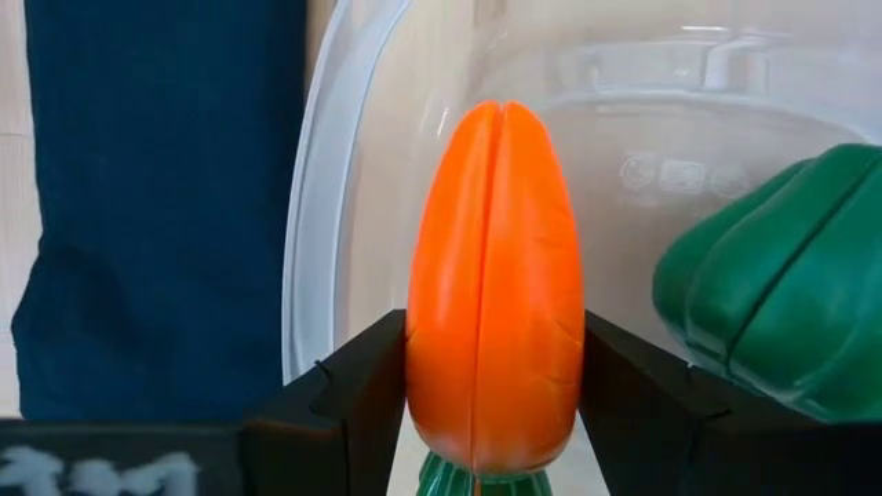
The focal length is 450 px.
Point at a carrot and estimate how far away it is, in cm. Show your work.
Location: (494, 302)
Edge pixels: (411, 283), (582, 292)
Span in pixels = √((582 − 411)² + (292 − 283)²) = 171 px
Real span ≈ 3.2 cm
Depth = focal length × real span / span in pixels = 450 × 3.2 / 171 = 8.4 cm
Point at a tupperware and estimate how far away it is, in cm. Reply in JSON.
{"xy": [686, 94], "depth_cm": 11.4}
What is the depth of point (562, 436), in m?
0.083
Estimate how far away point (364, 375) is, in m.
0.070
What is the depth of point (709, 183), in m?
0.115
